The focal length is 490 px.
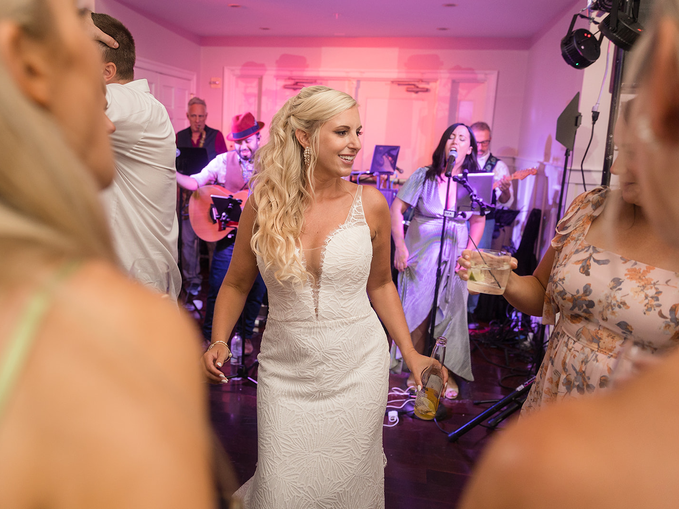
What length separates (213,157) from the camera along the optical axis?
6.62 metres

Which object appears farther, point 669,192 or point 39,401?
point 669,192

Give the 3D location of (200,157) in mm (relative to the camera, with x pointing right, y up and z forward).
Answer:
(-1467, 1030, 5234)

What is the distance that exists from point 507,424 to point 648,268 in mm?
2343

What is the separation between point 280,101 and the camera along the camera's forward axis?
8.66 meters

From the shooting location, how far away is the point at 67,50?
46 cm

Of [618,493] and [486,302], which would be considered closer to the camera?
[618,493]

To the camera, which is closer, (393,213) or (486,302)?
(393,213)

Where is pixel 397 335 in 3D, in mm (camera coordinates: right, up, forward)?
(239, -336, 2026)

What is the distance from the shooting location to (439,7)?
20.2 feet

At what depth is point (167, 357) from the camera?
1.41ft

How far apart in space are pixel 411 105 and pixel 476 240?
465 centimetres

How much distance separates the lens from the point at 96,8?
240 inches

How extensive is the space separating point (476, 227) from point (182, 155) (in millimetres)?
3115

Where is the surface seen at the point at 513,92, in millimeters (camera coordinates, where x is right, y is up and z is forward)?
(2777, 2581, 7783)

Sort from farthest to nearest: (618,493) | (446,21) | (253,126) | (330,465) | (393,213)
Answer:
(446,21), (253,126), (393,213), (330,465), (618,493)

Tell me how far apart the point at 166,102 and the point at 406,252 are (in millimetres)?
5866

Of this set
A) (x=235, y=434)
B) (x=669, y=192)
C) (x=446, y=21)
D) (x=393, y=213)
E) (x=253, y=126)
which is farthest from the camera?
(x=446, y=21)

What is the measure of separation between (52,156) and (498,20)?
7.27 metres

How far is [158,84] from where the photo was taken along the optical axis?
7.77 meters

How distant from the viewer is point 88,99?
0.49 m

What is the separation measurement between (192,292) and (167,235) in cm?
397

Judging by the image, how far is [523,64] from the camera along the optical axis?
302 inches
